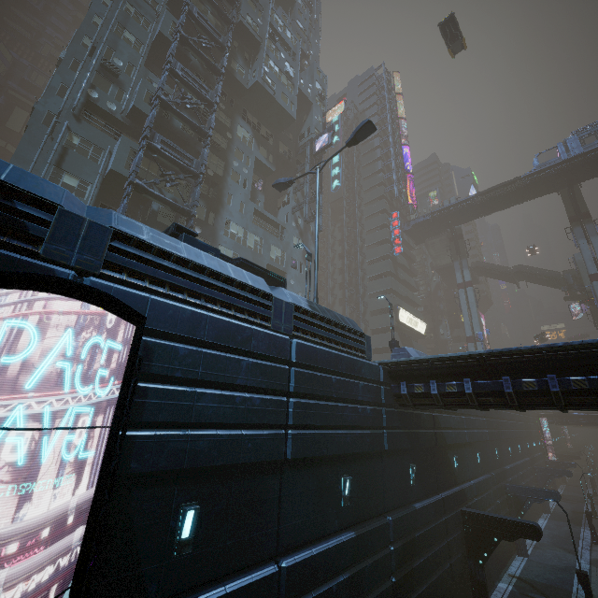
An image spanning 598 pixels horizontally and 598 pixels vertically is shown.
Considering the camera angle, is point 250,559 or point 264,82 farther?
point 264,82

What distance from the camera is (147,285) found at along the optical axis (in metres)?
7.09

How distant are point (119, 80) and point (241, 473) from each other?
2881 centimetres

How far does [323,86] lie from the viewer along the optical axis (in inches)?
1702

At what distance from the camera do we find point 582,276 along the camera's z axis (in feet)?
156

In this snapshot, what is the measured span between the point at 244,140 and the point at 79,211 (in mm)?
29713

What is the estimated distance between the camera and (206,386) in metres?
7.50

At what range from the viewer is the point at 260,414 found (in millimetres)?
8258

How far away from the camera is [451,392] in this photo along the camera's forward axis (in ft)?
41.4

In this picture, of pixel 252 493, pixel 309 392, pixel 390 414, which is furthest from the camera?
pixel 390 414

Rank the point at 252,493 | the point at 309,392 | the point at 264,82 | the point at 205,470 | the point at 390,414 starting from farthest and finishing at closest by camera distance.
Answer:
the point at 264,82, the point at 390,414, the point at 309,392, the point at 252,493, the point at 205,470

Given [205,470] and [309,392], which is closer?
[205,470]

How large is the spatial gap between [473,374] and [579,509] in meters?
45.6

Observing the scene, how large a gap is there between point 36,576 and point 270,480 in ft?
16.2

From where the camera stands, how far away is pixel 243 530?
7375 mm

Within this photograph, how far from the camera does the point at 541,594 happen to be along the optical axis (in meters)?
18.3

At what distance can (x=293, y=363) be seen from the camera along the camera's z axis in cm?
977

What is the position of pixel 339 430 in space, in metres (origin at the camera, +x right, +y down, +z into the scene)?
(1.47, 4.73, 10.78)

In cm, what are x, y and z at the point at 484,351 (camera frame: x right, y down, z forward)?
(703, 200, 1134)

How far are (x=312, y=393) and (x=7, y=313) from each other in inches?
311

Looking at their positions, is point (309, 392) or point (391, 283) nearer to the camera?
point (309, 392)

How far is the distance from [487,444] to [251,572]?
25.3 meters

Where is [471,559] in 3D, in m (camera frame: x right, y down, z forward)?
(9.37, 14.14, 16.25)
